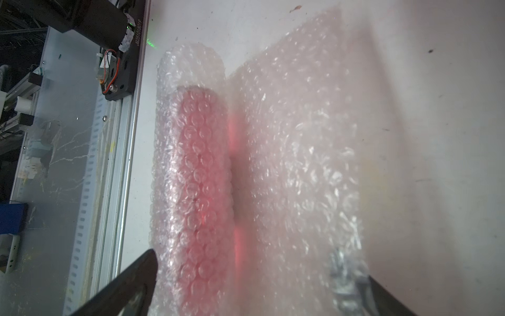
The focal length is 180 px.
[request] What distance lies between the bubble wrap at <192, 216> and the tips of the gripper?
[reply] Approx. 0.05 meters
